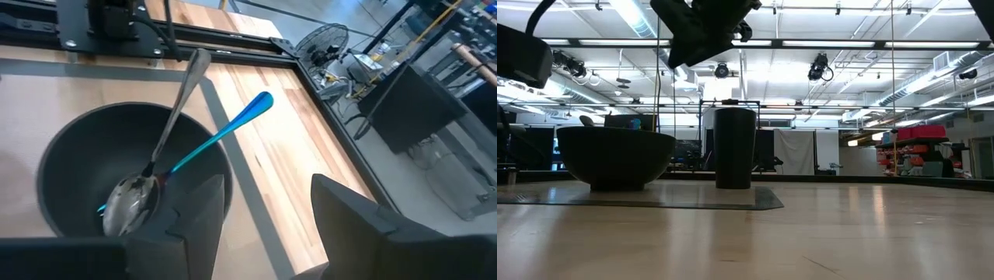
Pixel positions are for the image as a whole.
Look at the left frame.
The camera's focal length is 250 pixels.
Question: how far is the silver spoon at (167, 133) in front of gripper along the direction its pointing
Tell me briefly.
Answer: 0.135 meters ahead.

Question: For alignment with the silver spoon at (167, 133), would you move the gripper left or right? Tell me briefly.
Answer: Should be left.

